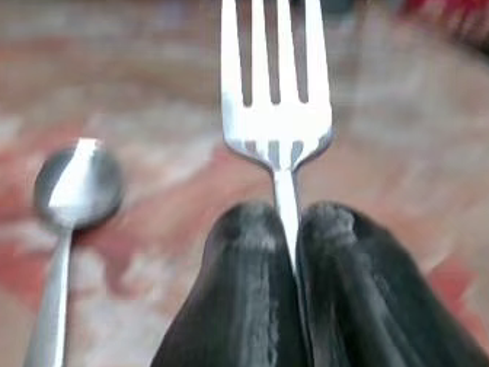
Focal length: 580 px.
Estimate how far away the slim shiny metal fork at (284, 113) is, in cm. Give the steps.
Actual size ≈ 2.3 cm
Endpoints: (224, 117), (331, 111)
Apparent size = sqrt((331 - 224)^2 + (117 - 111)^2) = 107 px
Depth = focal length * actual size / apparent size = 580 * 2.3 / 107 = 12.5 cm
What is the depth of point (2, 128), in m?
0.40
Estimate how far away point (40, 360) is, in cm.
18.7
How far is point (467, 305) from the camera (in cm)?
21.9
